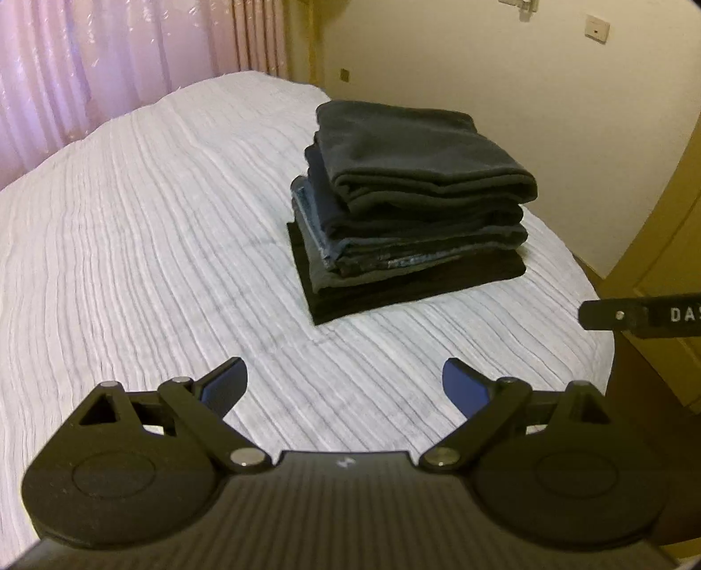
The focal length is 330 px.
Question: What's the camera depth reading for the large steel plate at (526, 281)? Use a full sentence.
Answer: I can't tell, because I don't see any large steel plate.

Question: For this image, determine the depth of the point at (378, 433). Use a full sentence.
Answer: The point at (378, 433) appears at a camera distance of 35.7 cm.

Question: Report the depth value at the cream wall at (507, 72). Use a full sentence.
Answer: The cream wall at (507, 72) appears at a camera distance of 103.2 cm.

